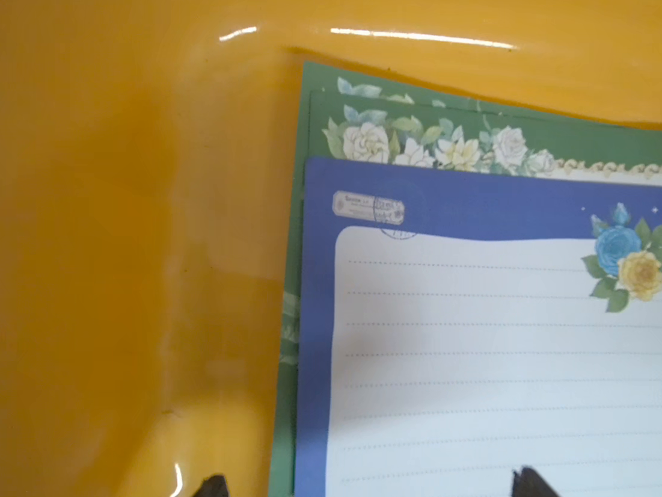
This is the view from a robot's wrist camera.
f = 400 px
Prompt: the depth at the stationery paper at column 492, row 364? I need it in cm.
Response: 13.2 centimeters.

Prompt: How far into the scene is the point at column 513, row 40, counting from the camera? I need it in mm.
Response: 131 millimeters.

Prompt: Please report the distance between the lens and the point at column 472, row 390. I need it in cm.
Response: 13.2 centimeters.

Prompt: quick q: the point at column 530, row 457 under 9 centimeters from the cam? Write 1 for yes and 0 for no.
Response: 0

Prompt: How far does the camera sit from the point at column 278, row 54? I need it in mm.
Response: 129 millimeters.

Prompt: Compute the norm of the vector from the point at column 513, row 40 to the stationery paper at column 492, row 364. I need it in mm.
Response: 102 millimeters.

